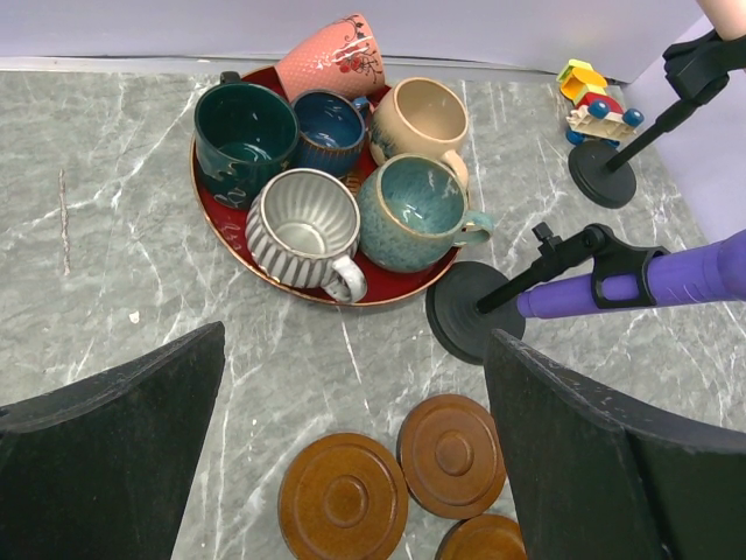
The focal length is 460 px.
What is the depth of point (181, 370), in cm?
11.6
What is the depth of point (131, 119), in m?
0.456
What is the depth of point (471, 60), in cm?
68.4
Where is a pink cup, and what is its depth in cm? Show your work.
Pixel: (338, 58)
Endpoints: (283, 89), (377, 46)
Apparent size = √((377 − 283)² + (89 − 46)²) = 103 px
True size ≈ 10.5 cm
Distance from the camera = focal length × true size / apparent size = 460 × 10.5 / 103 = 46.9 cm
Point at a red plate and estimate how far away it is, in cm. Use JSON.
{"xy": [387, 286], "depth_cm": 46.4}
